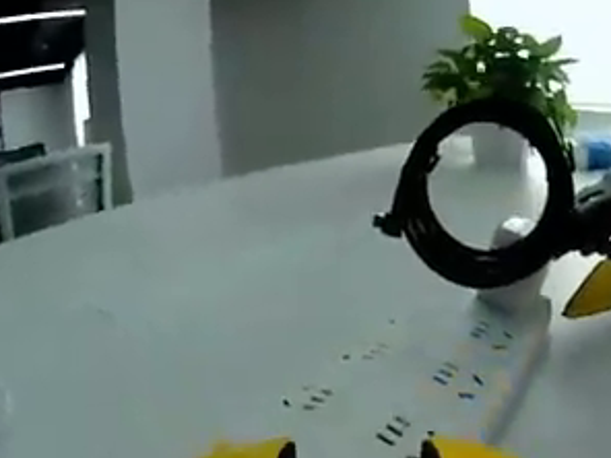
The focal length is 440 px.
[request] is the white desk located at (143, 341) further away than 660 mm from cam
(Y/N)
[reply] N
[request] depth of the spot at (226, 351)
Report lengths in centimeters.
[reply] 28.8 cm
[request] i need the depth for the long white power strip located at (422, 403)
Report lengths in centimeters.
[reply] 17.2 cm
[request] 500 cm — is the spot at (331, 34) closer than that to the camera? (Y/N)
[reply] Y
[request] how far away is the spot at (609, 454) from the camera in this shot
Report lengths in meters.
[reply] 0.145 m
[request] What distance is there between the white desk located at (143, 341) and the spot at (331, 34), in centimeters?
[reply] 285.2 cm
